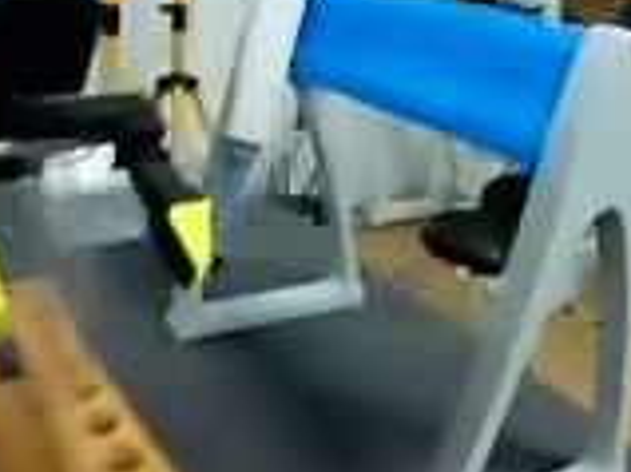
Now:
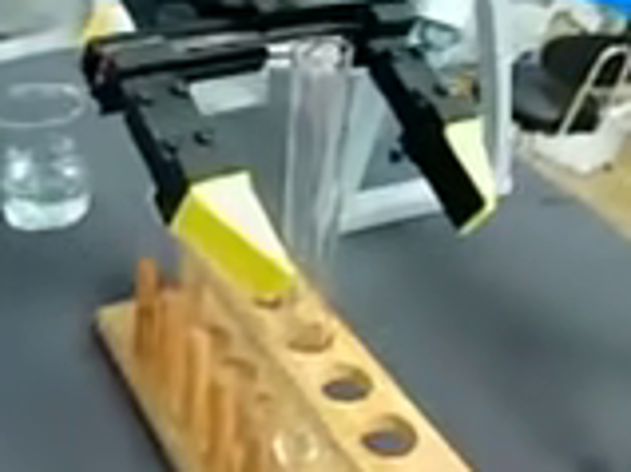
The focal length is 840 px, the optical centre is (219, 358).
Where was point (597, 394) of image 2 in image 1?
[392, 461]
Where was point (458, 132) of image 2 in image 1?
[181, 213]
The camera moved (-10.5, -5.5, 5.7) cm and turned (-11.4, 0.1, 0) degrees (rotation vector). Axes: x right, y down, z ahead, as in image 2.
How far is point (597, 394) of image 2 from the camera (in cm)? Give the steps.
Same point in image 1: (392, 461)
Lens distortion: too large to triangulate
Depth ≈ 44.1 cm
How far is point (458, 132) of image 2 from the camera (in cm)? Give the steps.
Same point in image 1: (181, 213)
Lens distortion: too large to triangulate
Depth ≈ 29.2 cm
